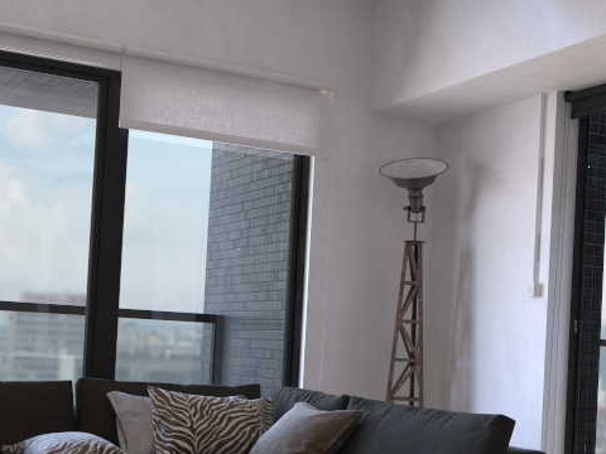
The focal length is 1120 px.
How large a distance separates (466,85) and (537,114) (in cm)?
36

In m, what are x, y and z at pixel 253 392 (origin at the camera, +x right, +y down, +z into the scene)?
(-0.21, 0.70, 4.75)

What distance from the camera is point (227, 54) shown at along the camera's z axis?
5.34 meters

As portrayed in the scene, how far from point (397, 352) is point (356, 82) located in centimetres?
136

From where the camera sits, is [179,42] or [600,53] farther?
[179,42]

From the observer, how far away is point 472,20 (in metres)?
4.86

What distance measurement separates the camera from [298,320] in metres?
5.44

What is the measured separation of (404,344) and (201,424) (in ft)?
4.82

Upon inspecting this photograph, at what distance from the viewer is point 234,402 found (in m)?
4.37

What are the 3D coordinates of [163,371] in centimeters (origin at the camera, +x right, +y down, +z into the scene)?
(-63, 66, 517)

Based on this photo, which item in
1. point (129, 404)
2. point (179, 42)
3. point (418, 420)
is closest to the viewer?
point (418, 420)

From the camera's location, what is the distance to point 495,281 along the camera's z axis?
518 centimetres

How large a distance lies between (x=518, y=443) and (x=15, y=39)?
276 cm

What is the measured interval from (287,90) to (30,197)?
4.24 feet

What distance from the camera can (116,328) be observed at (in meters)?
5.07

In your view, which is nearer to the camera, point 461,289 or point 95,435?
point 95,435

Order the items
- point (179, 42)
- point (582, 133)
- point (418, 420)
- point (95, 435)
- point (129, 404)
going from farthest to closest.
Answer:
point (179, 42) → point (582, 133) → point (129, 404) → point (95, 435) → point (418, 420)

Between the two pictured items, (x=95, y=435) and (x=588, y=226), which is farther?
(x=588, y=226)

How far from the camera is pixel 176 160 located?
5.28 meters

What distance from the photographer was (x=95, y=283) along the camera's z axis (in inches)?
199

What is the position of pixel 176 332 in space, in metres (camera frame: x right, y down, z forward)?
(-0.58, 0.49, 5.21)

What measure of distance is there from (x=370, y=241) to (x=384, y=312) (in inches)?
14.2

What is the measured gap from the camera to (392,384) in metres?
5.31
